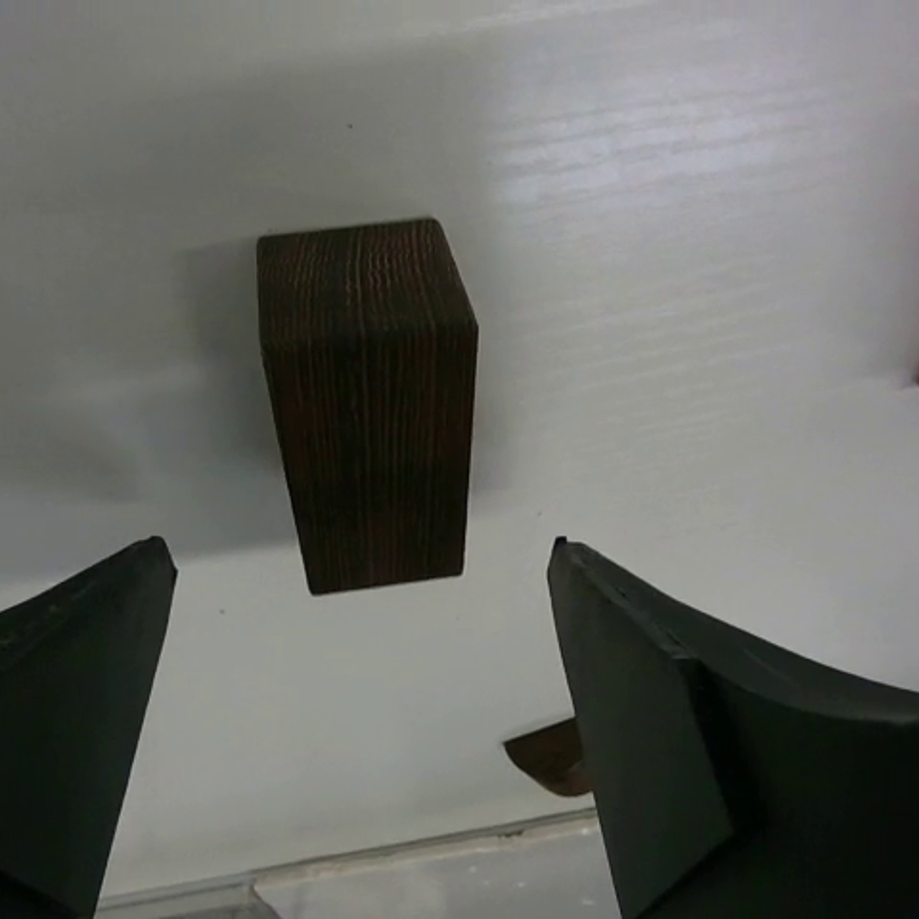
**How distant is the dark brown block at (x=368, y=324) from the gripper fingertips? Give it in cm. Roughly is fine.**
6

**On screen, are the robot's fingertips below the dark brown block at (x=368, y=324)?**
yes

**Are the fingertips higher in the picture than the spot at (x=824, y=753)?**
yes

